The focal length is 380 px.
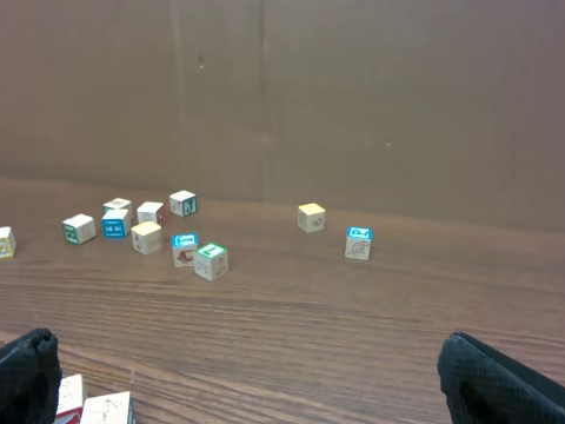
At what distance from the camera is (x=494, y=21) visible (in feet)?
1.601

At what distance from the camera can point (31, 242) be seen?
0.514 meters

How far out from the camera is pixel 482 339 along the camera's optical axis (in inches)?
14.57

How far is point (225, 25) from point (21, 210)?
1.477 ft

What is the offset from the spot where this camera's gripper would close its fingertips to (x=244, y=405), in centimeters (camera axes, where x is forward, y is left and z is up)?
(20.0, 2.4, -11.6)

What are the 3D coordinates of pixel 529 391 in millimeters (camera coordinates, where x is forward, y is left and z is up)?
(69, -43, -31)

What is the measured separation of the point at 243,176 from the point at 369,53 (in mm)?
271

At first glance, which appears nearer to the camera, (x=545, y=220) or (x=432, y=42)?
(x=432, y=42)

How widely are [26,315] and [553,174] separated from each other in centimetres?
68.1

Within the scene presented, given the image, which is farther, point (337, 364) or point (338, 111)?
point (338, 111)

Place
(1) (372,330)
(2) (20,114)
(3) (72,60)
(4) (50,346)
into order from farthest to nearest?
(2) (20,114)
(3) (72,60)
(1) (372,330)
(4) (50,346)

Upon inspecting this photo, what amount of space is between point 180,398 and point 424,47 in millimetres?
503

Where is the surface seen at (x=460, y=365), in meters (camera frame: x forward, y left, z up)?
(0.089, -0.040, -0.035)

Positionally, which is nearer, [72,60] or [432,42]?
[432,42]

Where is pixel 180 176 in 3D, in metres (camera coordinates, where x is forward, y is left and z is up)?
(0.682, 0.185, 0.065)

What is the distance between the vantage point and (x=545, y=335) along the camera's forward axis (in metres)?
0.379

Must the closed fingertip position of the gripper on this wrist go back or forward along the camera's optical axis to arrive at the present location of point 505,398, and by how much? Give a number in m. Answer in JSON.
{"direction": "back", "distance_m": 0.021}

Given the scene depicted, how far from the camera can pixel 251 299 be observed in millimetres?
414

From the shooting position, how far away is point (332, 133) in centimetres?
58.7

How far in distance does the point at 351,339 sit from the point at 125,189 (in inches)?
20.58

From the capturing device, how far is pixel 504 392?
0.243ft

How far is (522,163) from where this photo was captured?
551 millimetres

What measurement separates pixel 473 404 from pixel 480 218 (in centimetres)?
57.2

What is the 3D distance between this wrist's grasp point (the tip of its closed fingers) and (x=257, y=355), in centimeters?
26.5

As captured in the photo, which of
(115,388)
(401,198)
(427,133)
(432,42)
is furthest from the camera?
(401,198)

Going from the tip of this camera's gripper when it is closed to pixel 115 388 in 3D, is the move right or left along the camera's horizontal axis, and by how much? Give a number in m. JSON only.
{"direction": "left", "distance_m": 0.130}

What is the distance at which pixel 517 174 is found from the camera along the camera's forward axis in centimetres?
55.8
